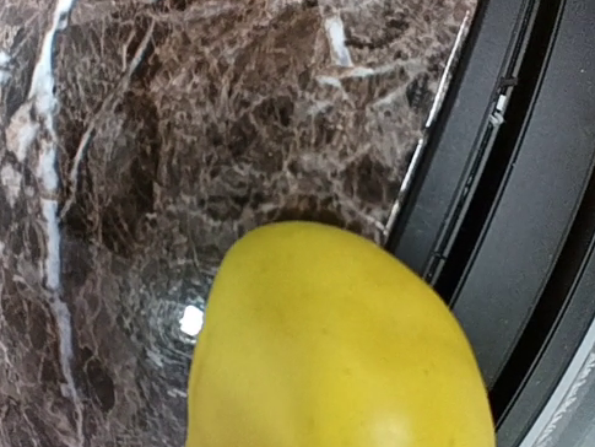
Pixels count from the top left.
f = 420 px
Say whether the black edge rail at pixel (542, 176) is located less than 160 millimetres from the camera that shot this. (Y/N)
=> Y
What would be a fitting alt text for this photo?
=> A smooth yellow rounded object in front of a brown marbled stone surface with a dark frame beside it.
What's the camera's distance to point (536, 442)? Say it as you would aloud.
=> ninety-two millimetres
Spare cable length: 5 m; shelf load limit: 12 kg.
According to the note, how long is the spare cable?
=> 5 m
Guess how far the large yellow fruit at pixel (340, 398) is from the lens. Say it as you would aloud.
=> fifty-four millimetres
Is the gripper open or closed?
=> It can't be told, because no gripper fingers or jaws can be clearly made out in the photo.
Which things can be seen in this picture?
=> A smooth yellow rounded object, a brown stone surface with white veins, and a dark grooved frame or track are in view.
